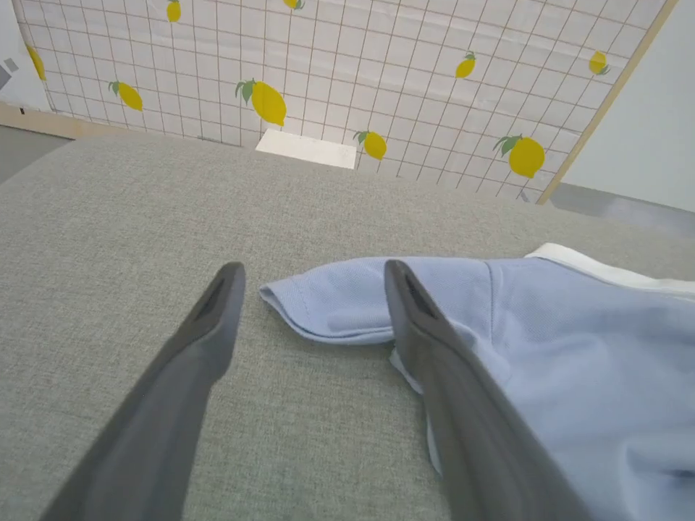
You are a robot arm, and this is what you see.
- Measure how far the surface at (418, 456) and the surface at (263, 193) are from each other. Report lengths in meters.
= 0.207
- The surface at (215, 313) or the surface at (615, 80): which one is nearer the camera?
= surface at (215, 313)
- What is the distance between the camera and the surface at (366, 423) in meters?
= 0.167
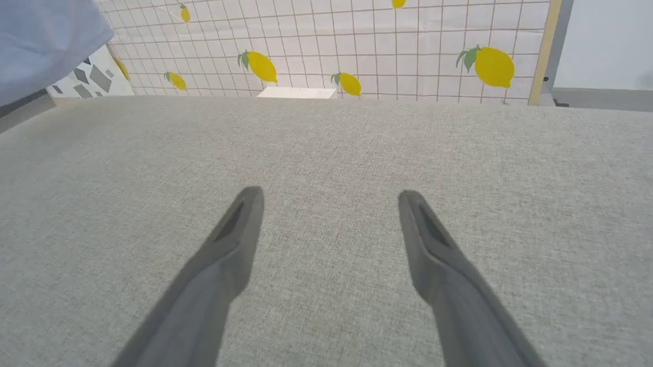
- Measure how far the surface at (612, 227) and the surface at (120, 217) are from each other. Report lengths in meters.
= 0.302
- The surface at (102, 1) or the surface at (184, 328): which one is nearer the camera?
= surface at (184, 328)
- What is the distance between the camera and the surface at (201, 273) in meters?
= 0.076
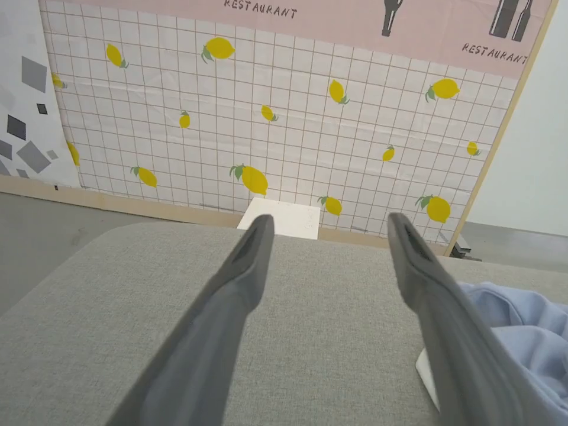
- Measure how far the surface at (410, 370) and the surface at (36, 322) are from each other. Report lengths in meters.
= 0.348
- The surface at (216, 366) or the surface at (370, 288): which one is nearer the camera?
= surface at (216, 366)
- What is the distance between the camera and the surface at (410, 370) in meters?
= 0.247
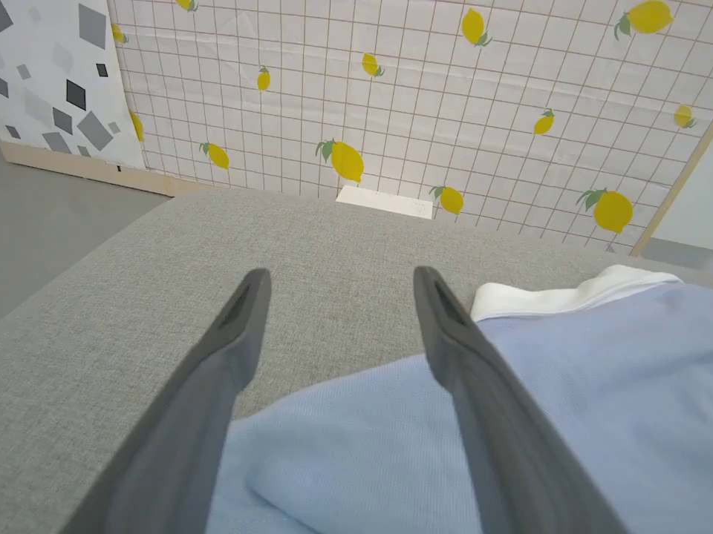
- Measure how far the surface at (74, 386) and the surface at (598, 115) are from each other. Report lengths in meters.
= 0.877
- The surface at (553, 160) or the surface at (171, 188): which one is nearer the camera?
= surface at (553, 160)
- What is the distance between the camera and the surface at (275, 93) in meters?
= 0.781
